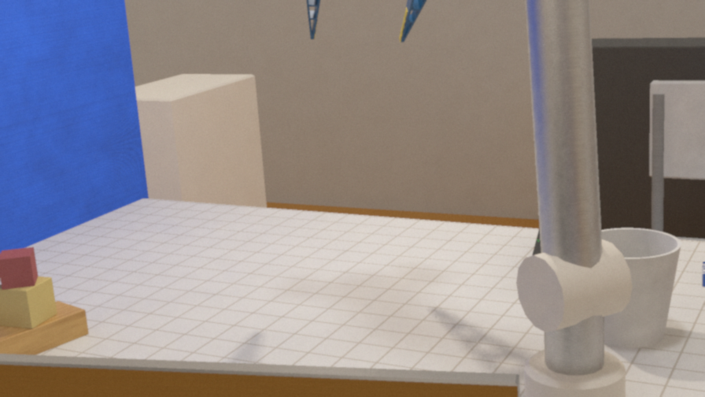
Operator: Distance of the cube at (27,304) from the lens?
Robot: About 101.3 centimeters
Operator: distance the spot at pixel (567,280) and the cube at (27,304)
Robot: About 53.3 centimeters
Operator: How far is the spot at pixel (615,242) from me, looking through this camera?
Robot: About 99.9 centimeters
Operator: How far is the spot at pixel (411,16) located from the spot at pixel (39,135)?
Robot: About 59.5 centimeters
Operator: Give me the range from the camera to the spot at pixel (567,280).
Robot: About 78.9 centimeters
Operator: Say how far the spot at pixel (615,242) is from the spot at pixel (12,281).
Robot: About 59.0 centimeters
